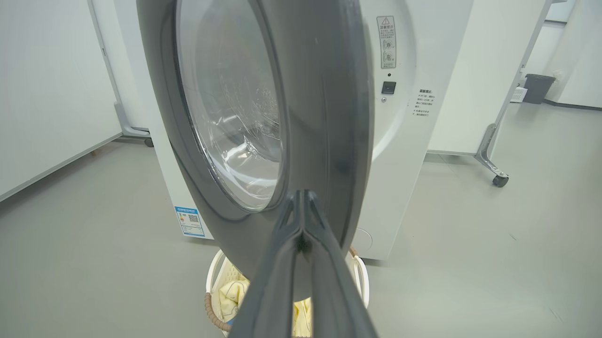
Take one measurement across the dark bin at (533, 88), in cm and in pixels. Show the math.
Actual span ≈ 26.9 cm
Endpoints: (524, 87), (548, 90)
Apparent span = √((548 − 524)² + (90 − 87)²) = 24 px
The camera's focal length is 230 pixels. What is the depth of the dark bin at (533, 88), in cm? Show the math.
Distance from the camera = focal length × actual span / apparent span = 230 × 26.9 / 24 = 257.8 cm
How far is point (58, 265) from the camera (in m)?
0.578
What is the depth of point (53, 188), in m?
0.861
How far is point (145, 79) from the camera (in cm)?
43.5
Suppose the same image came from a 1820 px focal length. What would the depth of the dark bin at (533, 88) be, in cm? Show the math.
Distance from the camera = focal length × actual span / apparent span = 1820 × 26.9 / 24 = 2039.9 cm
